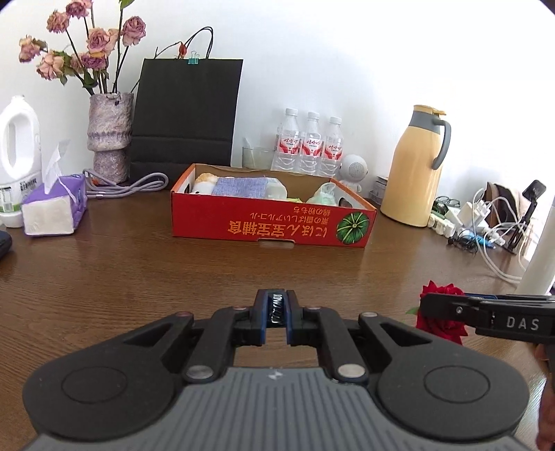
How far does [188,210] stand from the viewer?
0.36m

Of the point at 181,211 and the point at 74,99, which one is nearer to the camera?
the point at 181,211

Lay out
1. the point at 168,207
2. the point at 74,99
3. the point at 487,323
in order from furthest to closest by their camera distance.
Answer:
the point at 74,99, the point at 168,207, the point at 487,323

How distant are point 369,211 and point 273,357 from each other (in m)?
0.29

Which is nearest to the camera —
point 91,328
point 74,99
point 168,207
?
point 91,328

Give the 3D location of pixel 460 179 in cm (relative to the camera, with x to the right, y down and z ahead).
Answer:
(74.0, -21.2, 83.5)

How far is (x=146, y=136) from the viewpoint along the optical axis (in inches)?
21.06

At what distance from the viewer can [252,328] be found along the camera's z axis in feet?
0.30

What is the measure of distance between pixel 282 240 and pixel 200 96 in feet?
1.27

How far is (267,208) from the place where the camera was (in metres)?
0.38

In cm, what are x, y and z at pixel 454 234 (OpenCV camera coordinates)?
(49.0, 0.6, 59.2)

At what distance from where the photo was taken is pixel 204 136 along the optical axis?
558mm

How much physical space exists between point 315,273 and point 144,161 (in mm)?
486

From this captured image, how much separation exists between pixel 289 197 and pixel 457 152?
72.1 centimetres

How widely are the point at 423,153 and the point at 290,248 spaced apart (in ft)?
1.40

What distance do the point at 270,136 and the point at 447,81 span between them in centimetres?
69.2

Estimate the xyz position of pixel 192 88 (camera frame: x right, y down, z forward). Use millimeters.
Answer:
(-194, -333, 510)

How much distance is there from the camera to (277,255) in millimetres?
375

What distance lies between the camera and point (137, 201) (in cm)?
49.3

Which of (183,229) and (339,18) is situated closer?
(183,229)

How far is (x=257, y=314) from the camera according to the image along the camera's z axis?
10.3 cm

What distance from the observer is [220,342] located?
0.07 meters

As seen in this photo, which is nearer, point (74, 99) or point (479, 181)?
point (74, 99)
